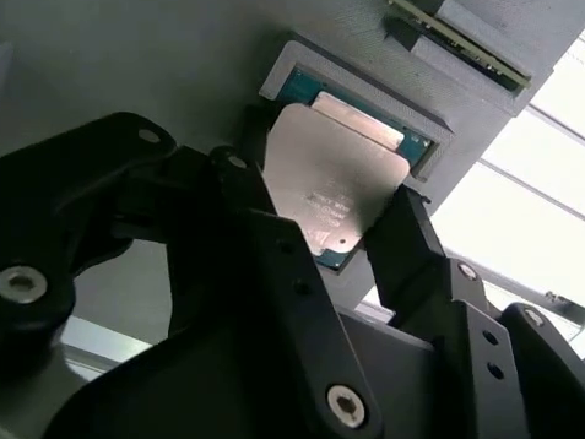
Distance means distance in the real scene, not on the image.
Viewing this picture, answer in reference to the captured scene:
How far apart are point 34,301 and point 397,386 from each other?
5.6 centimetres

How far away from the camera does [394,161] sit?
14.1 cm

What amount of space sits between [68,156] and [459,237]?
14.1 centimetres

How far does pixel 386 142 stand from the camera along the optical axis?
14.0 cm

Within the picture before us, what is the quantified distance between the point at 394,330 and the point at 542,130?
10.7 centimetres

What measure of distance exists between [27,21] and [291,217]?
9.3 centimetres

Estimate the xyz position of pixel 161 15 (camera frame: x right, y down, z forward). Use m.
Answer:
(-0.036, -0.057, 0.132)

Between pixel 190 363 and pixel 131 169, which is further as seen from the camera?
pixel 131 169

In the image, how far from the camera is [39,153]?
85 millimetres

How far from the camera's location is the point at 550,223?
0.181 m

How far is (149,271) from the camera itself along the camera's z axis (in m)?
0.178

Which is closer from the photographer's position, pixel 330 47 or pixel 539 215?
pixel 330 47

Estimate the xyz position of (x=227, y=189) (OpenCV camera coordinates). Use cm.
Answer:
(-1.3, -0.6, 9.8)

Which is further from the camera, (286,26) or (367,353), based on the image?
(286,26)

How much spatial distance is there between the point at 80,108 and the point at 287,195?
6.8cm

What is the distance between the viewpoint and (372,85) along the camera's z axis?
5.32 inches

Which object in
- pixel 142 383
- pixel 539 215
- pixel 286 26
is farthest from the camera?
pixel 539 215

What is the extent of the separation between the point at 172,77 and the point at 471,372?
0.111m

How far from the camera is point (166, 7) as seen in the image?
13.1cm

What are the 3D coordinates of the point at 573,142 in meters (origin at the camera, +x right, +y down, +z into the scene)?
(0.097, -0.026, 0.164)

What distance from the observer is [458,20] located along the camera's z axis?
11.2 centimetres

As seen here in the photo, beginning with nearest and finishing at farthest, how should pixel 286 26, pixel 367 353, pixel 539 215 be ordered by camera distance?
pixel 367 353 → pixel 286 26 → pixel 539 215

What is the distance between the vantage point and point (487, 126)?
0.495 ft
